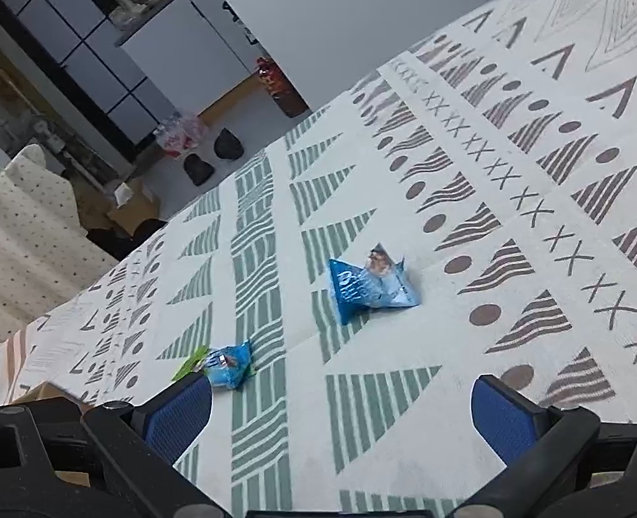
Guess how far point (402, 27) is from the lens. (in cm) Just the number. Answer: 134.0
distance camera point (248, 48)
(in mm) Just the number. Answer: 2407
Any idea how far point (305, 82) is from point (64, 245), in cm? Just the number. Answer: 88.6
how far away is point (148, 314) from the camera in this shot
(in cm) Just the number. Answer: 50.1
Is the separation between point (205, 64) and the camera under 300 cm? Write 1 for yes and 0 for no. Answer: 1
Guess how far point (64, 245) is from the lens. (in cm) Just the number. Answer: 93.5
